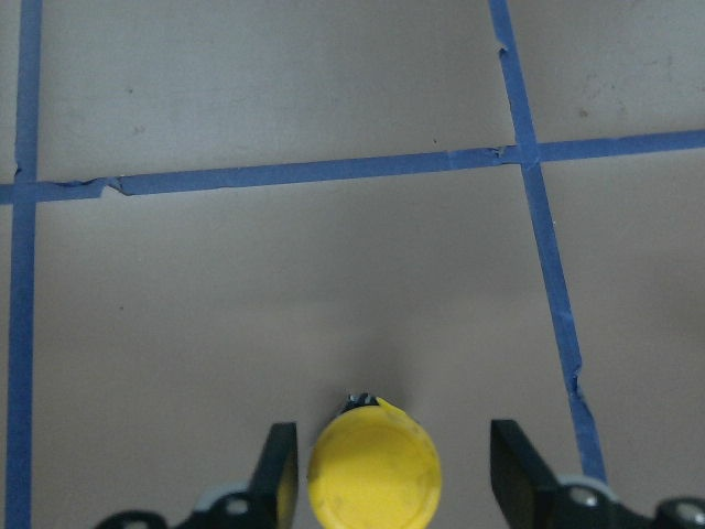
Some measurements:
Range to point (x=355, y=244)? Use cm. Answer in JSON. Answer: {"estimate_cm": 24.0}
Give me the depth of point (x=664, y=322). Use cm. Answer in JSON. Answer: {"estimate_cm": 23.8}
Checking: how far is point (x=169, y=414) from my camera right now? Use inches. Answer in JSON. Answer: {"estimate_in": 8.6}
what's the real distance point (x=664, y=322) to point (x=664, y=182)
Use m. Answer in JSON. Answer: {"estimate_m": 0.071}
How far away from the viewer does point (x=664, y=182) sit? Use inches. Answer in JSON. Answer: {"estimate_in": 10.0}
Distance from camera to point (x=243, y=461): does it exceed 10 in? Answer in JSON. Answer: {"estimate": false}
